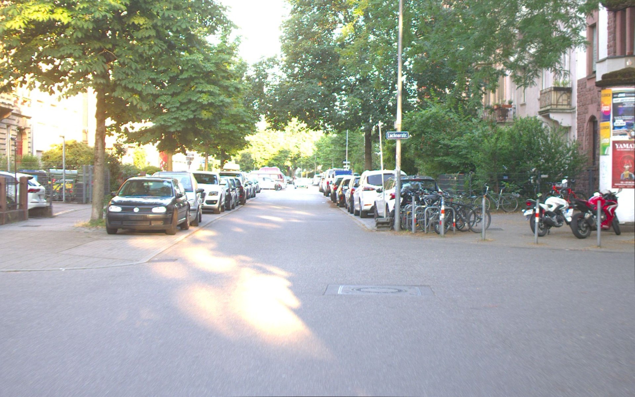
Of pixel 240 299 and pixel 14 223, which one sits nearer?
pixel 240 299

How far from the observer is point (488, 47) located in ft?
97.4

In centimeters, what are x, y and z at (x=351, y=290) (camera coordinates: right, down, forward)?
(43, 116, 1375)

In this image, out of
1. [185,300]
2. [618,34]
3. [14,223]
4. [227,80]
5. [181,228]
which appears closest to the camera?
[185,300]

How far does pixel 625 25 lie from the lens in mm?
42304

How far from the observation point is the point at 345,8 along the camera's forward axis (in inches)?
2262

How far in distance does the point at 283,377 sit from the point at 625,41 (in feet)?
121

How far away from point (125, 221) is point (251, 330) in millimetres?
18133

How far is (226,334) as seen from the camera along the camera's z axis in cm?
1013

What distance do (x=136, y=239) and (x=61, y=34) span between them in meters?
6.63

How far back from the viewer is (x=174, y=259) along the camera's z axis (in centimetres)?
2001

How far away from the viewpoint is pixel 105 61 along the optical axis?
2871 centimetres

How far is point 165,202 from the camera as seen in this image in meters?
27.9

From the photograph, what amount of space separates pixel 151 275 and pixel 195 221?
48.3 feet

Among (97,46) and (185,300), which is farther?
(97,46)

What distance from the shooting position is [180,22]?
97.6ft

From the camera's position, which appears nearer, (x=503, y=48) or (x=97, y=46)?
(x=97, y=46)

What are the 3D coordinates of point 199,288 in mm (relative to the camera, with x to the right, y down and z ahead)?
(-1424, 1155, 13939)

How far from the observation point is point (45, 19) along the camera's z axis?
28080 mm

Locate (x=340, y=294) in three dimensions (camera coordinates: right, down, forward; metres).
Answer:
(0.29, 1.17, 13.35)

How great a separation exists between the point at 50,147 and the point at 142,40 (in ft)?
121

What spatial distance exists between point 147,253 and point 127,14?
37.2 ft

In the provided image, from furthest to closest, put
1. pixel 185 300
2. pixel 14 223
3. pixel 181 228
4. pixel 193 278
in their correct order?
pixel 14 223, pixel 181 228, pixel 193 278, pixel 185 300
